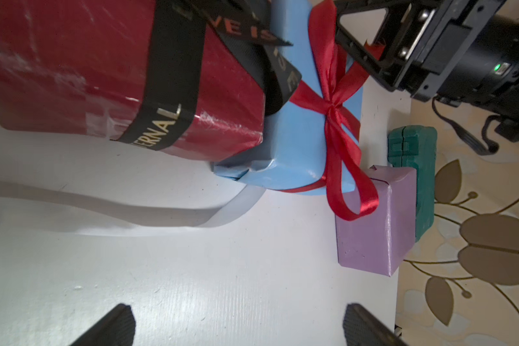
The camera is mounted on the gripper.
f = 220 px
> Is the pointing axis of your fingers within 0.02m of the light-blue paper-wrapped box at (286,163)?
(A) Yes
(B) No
B
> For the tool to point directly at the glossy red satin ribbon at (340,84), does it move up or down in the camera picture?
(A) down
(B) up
B
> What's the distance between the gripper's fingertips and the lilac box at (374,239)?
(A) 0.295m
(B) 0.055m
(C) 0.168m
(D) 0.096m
A
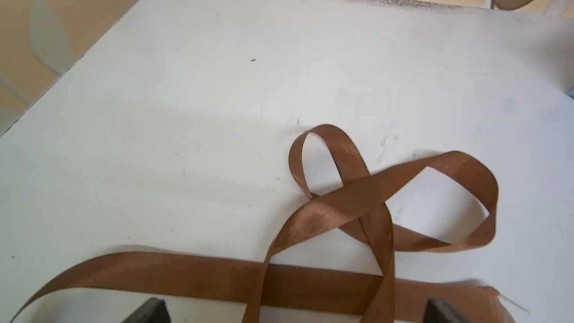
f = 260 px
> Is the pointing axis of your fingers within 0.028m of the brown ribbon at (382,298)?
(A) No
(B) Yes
A
